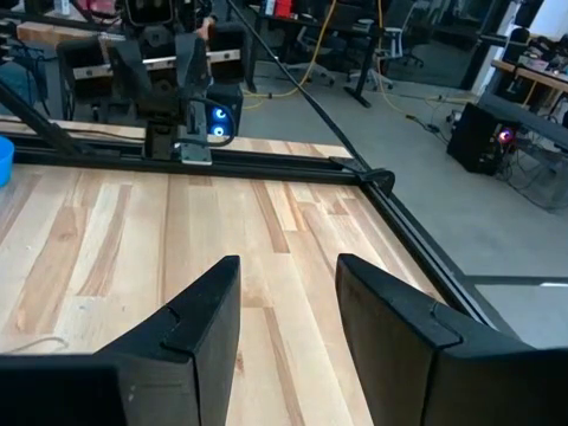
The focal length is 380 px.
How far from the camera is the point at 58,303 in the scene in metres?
0.374

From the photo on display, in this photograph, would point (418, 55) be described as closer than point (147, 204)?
No

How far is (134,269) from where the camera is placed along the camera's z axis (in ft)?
1.437

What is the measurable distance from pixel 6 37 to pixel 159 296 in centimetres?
157.1

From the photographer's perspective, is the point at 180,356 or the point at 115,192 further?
the point at 115,192

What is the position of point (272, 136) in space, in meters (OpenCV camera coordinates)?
(-0.097, -0.637, 3.227)

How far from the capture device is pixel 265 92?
4.242 metres

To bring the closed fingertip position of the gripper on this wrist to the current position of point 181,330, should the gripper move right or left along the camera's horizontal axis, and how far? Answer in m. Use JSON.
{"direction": "left", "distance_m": 0.021}

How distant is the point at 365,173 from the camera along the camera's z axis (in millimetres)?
735

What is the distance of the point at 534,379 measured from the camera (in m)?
0.042

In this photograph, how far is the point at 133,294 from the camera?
0.406 metres

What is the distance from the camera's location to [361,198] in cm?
69.9

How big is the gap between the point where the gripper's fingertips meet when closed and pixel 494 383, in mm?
66

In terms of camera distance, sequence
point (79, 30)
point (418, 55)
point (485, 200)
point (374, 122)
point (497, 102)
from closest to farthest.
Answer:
point (79, 30) → point (485, 200) → point (497, 102) → point (374, 122) → point (418, 55)

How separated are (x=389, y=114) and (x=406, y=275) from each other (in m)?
4.317

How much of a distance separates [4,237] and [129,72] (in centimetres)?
25.8

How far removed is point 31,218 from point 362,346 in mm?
514

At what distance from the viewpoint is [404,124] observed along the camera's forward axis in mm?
4283

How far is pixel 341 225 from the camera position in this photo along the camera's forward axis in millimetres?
608

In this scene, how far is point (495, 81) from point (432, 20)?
1.931 metres

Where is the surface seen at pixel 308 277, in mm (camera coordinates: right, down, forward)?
(30, 81, 491)

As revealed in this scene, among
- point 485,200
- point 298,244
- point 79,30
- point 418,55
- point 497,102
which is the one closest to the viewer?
point 298,244

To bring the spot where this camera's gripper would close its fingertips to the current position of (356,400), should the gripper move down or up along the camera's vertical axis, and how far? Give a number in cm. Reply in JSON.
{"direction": "down", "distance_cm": 15.5}

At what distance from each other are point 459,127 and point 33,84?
3.312 metres

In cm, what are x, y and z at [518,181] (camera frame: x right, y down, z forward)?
(197.5, -26.4, 334.7)

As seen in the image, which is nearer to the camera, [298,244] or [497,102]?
[298,244]

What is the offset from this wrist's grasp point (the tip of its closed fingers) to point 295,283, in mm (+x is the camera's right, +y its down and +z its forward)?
(9, 68, 365)
